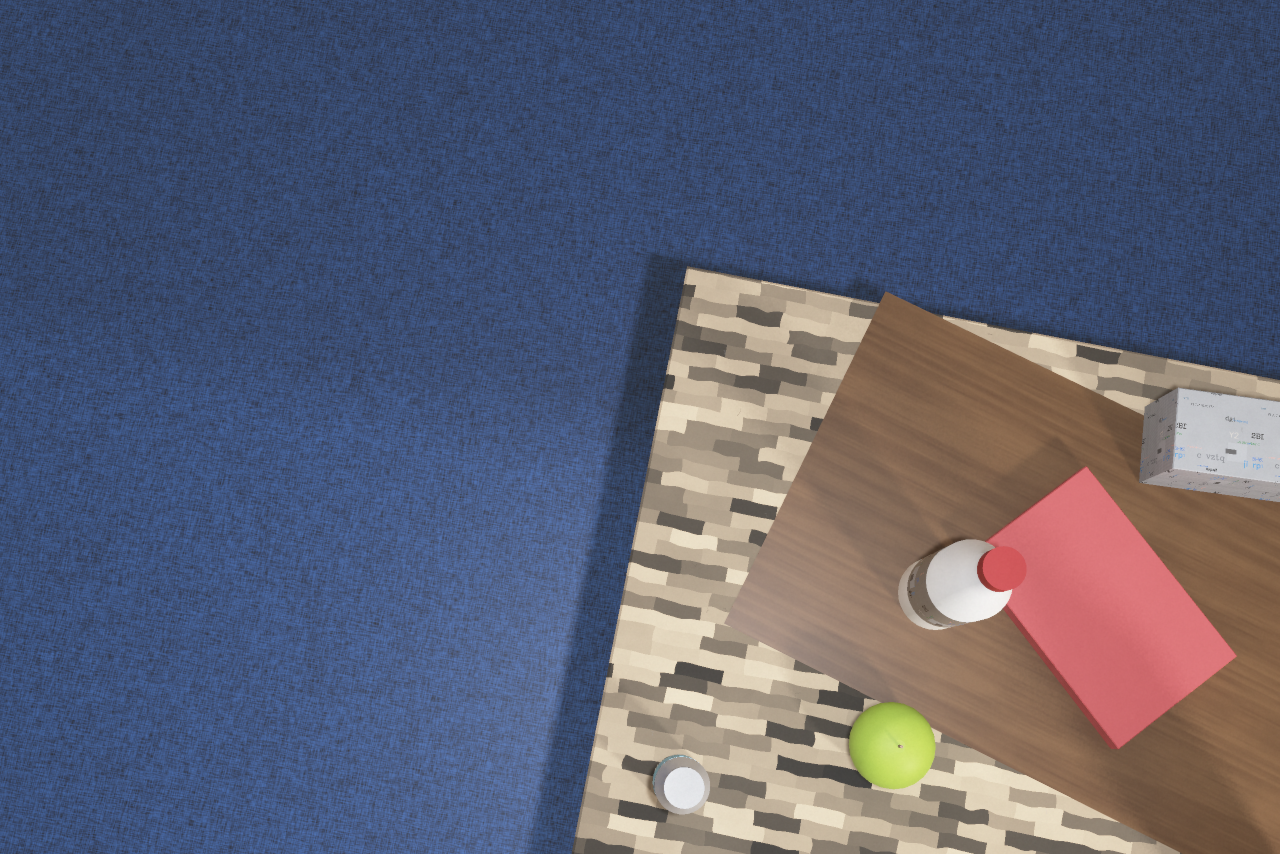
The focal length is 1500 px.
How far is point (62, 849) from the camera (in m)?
1.816
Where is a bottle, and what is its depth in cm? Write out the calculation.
Pixel: (681, 784)
Opposite edges: (661, 804), (700, 764)
Apparent size = sqrt((700 - 661)^2 + (804 - 764)^2) = 56 px
True size: about 4.2 cm
Depth = focal length * true size / apparent size = 1500 * 4.2 / 56 = 112.5 cm
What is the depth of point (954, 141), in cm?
200.0
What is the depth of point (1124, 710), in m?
1.206
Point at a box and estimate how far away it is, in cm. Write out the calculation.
Pixel: (1106, 610)
Opposite edges: (1024, 512), (1175, 704)
Apparent size = sqrt((1175 - 1024)^2 + (704 - 512)^2) = 244 px
True size: about 19.5 cm
Depth = focal length * true size / apparent size = 1500 * 19.5 / 244 = 119.9 cm
